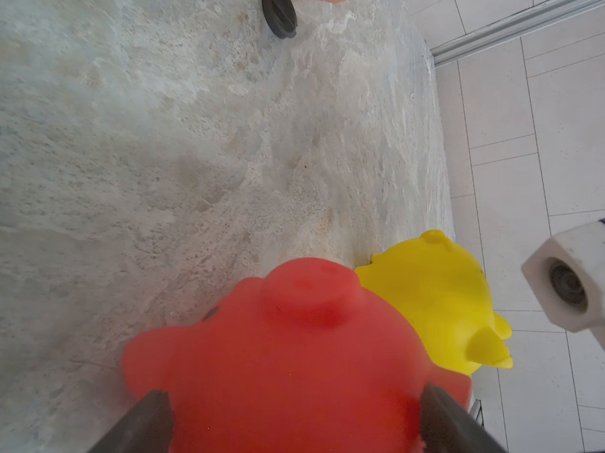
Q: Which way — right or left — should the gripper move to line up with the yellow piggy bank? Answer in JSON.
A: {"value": "right"}
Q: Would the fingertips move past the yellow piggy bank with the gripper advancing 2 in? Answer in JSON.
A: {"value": false}
